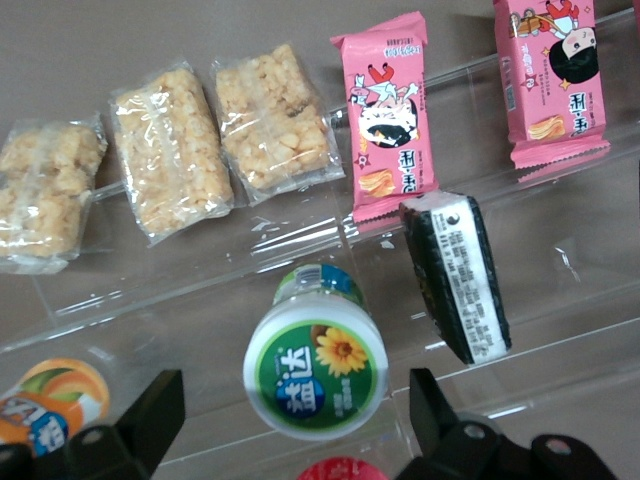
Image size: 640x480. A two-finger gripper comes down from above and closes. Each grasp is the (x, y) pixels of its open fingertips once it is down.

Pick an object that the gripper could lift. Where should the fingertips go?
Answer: [[397, 286], [495, 255]]

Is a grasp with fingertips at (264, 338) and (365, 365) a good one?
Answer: No

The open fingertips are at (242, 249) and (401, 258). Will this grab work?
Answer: No

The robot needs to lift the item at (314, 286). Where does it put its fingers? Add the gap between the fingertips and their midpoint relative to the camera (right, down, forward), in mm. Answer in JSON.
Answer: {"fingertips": [[231, 337], [402, 346]], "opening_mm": 77, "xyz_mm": [-3, 46, 173]}

